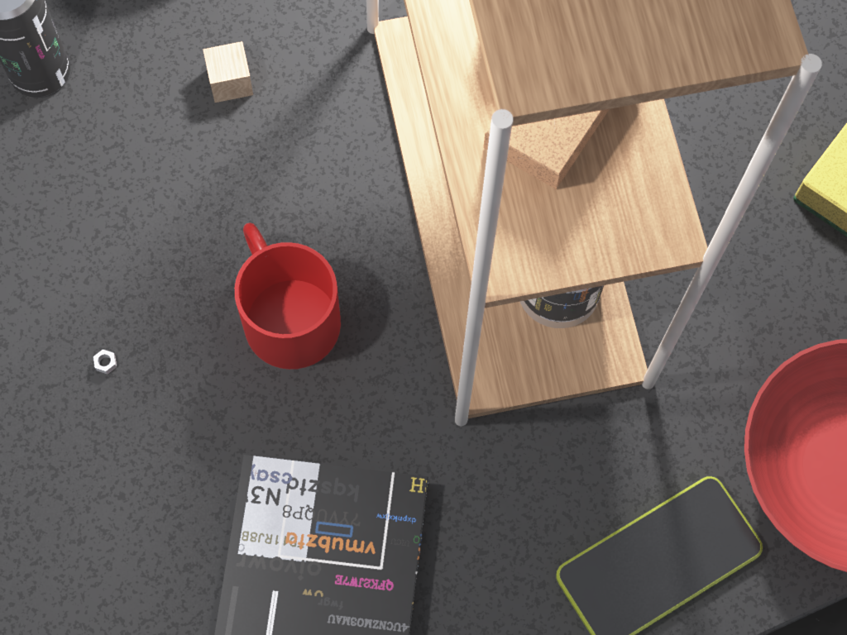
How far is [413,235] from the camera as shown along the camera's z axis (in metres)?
1.266

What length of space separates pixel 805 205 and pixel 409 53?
359 millimetres

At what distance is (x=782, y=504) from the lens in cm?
117.7

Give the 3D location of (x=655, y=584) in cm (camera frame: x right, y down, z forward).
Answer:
(17.7, 20.4, 116.2)

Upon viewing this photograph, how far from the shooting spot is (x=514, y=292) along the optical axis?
96.8 cm

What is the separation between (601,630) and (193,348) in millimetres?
392

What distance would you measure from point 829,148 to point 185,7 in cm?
56.5

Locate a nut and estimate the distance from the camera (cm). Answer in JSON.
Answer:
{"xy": [102, 355], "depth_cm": 122.0}

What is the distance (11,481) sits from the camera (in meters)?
1.190

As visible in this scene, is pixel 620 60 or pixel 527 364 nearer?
pixel 620 60

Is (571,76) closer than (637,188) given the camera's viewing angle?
Yes

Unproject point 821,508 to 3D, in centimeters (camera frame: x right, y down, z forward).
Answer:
(31.1, 14.9, 118.8)

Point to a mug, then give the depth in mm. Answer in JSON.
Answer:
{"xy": [287, 303], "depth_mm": 1240}

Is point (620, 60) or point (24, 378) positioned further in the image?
point (24, 378)

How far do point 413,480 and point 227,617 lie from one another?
0.568 ft

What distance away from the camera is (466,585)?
1167mm

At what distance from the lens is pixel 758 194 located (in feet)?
4.211

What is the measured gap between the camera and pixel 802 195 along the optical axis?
126.4 centimetres

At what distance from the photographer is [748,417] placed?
3.839ft
